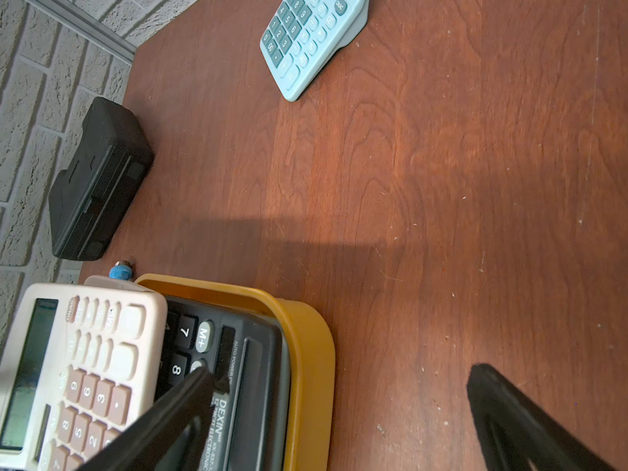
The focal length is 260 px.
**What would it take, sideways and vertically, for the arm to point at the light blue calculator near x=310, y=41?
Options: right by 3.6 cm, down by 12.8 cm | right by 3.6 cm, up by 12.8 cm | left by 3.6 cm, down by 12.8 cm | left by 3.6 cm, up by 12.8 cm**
left by 3.6 cm, up by 12.8 cm

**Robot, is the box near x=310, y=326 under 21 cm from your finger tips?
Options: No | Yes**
Yes

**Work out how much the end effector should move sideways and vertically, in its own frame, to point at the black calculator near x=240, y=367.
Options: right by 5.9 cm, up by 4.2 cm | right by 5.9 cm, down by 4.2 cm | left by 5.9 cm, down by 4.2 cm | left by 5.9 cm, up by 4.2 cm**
left by 5.9 cm, down by 4.2 cm

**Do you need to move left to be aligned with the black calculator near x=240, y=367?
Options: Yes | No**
Yes

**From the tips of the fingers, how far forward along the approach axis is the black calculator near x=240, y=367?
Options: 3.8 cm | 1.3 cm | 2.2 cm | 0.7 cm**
3.8 cm

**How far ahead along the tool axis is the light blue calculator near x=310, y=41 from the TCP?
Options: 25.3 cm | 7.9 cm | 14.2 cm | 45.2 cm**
25.3 cm

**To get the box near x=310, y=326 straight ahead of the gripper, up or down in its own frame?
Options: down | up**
down

